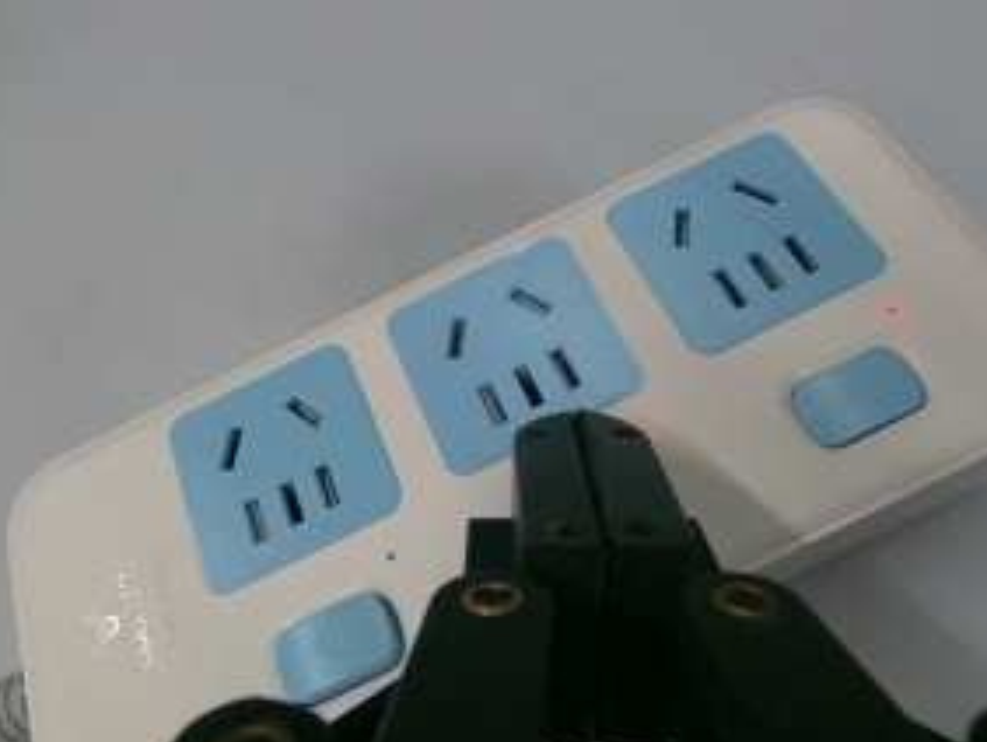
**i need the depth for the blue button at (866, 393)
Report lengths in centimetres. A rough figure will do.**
11 centimetres.

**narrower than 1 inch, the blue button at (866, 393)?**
Yes.

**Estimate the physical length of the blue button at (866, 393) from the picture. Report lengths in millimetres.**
18 millimetres.

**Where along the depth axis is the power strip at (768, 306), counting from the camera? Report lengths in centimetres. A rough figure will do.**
12 centimetres.

